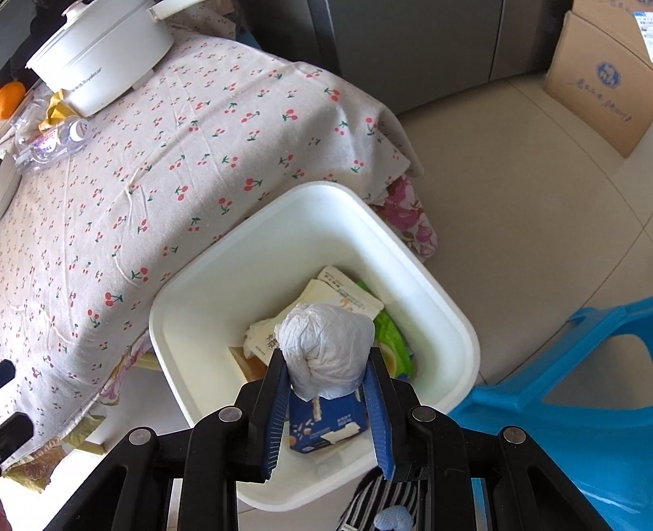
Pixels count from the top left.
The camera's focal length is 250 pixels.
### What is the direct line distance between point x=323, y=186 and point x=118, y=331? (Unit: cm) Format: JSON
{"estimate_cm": 22.7}

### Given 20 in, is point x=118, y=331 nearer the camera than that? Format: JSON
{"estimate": true}

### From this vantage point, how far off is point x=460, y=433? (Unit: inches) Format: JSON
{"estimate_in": 2.7}

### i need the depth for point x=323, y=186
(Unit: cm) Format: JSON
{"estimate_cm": 24.3}

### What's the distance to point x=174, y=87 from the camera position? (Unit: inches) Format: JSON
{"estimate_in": 11.4}

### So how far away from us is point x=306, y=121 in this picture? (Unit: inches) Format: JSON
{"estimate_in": 8.5}

